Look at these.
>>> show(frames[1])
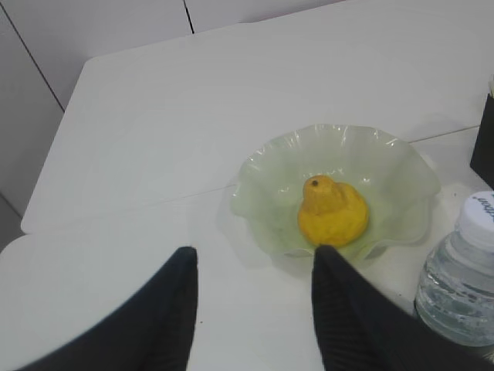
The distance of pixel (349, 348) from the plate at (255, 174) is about 38.7 cm.
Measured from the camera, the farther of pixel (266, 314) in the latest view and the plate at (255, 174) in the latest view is the plate at (255, 174) in the latest view.
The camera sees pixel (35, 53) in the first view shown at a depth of 94.7 cm.
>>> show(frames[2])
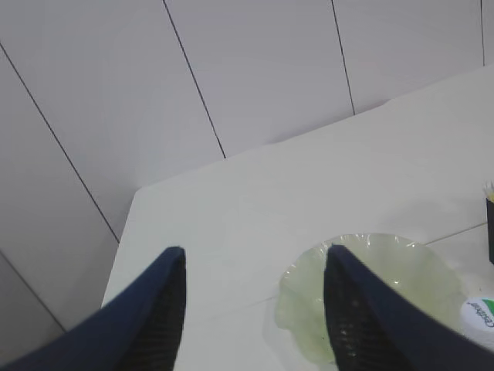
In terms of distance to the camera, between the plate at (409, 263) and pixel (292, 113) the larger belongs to pixel (292, 113).
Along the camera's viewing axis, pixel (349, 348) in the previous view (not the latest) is 8.5 cm out.
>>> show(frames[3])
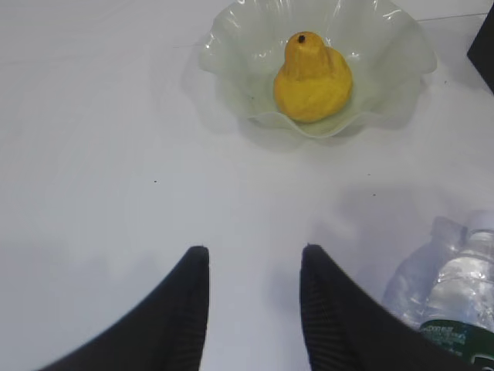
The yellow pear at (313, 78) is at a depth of 33.5 cm.
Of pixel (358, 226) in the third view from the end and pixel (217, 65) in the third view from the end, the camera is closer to pixel (358, 226) in the third view from the end.
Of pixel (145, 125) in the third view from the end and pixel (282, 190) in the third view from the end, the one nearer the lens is pixel (282, 190) in the third view from the end.
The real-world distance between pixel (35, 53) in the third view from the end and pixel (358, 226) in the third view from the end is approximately 91.6 cm.
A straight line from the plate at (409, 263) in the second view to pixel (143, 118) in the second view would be 75.8 cm long.
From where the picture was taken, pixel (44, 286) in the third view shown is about 30.1 cm away.
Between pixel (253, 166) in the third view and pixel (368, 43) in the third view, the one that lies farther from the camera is pixel (368, 43) in the third view.
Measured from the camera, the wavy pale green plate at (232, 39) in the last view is 40.5 cm away.
